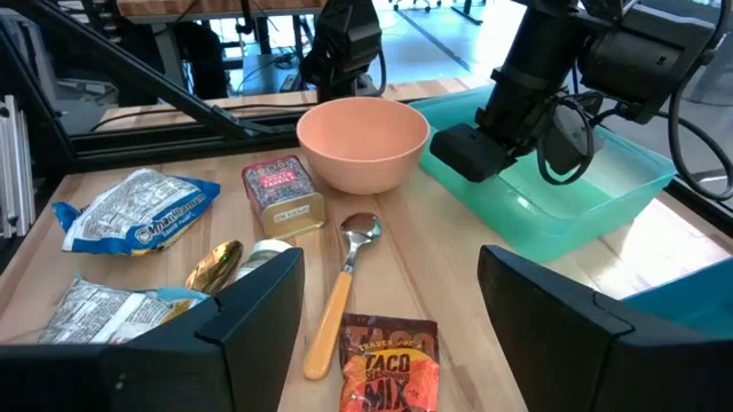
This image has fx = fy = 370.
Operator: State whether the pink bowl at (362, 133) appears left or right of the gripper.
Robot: left
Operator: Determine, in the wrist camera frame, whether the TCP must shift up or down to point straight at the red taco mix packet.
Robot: down
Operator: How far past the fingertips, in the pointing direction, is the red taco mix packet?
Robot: 14cm
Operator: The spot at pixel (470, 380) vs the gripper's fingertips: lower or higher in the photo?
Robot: lower
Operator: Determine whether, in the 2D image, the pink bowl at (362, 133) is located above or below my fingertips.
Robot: above
